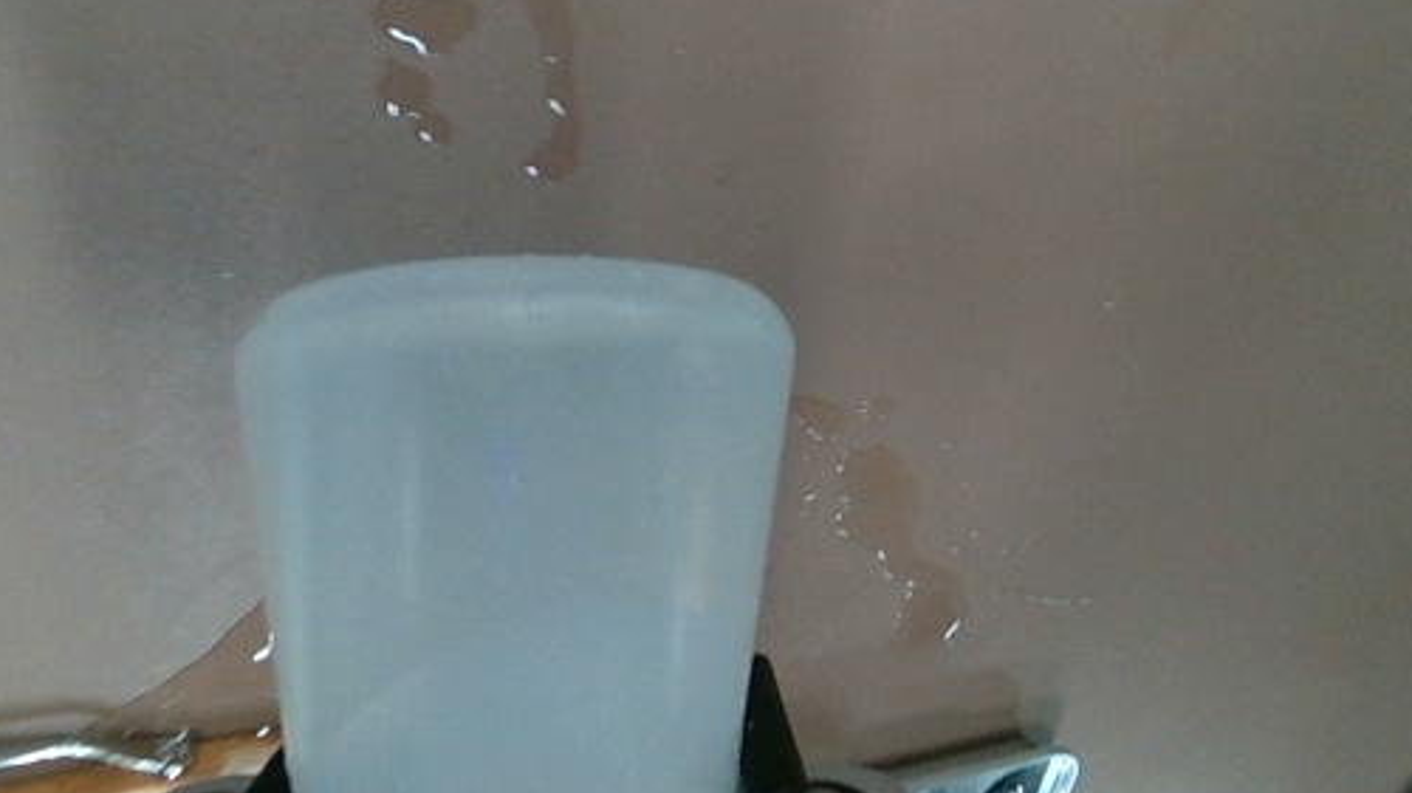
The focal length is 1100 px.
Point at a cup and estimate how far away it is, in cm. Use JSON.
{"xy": [515, 458], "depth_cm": 10.6}
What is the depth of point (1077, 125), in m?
0.330
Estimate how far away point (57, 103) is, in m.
0.244
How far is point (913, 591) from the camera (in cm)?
42.7
